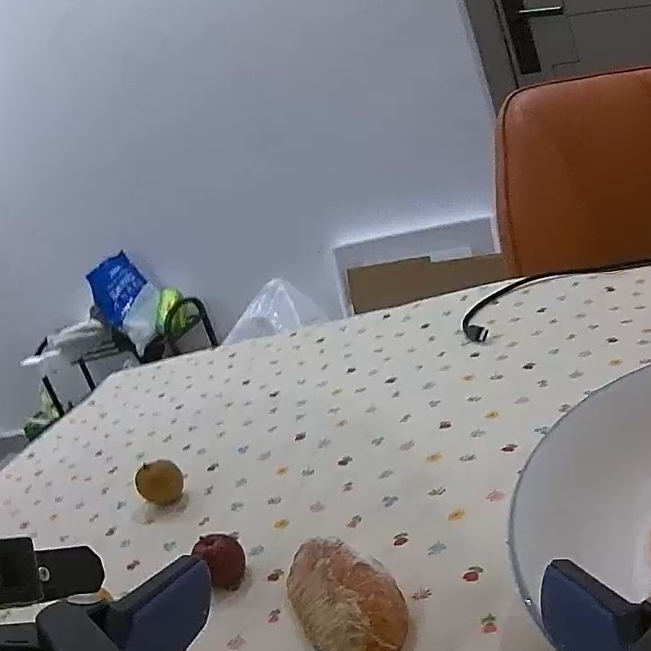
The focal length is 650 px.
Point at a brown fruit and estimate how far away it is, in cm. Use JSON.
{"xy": [223, 553], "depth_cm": 27.4}
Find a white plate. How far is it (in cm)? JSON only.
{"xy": [592, 490], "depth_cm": 23.0}
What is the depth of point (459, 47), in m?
1.44
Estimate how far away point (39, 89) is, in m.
1.75
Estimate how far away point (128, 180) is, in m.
1.84
